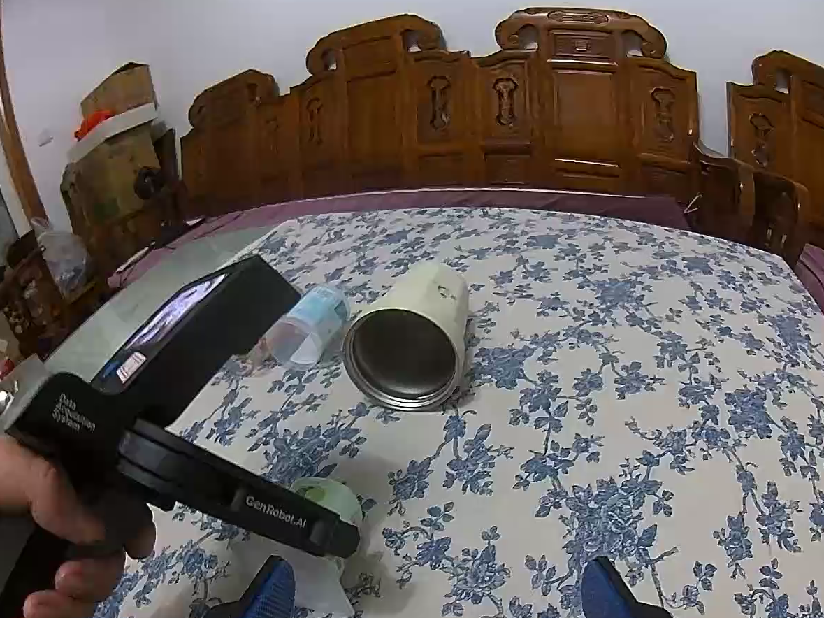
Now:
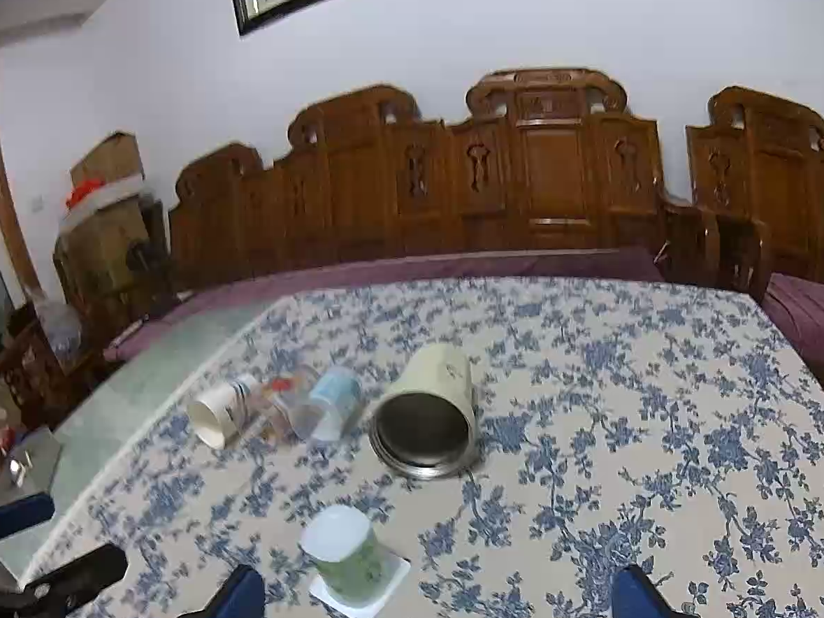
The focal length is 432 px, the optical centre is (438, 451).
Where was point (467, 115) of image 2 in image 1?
[495, 49]
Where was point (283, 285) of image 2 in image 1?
[292, 210]
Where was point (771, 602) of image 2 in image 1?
[783, 599]
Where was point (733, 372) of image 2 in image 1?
[761, 331]
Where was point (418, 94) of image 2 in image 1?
[443, 27]
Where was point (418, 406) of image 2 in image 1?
[401, 326]
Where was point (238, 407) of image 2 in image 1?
hidden
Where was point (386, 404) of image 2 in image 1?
[364, 321]
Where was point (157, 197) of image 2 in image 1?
[169, 125]
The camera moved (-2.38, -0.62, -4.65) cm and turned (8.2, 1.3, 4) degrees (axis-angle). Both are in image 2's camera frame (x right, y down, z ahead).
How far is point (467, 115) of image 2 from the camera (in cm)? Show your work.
In image 1: (495, 49)
Lens distortion: too large to triangulate
Estimated depth ~ 113.3 cm
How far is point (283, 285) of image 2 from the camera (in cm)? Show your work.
In image 1: (292, 210)
Lens distortion: too large to triangulate
Estimated depth ~ 141.7 cm
